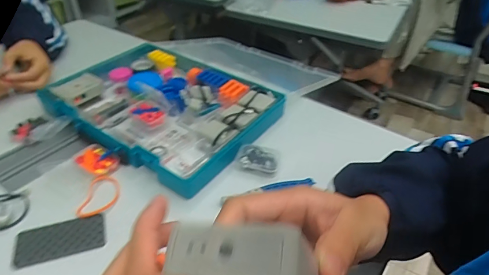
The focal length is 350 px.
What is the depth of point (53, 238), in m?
0.42
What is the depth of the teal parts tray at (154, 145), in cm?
61.5
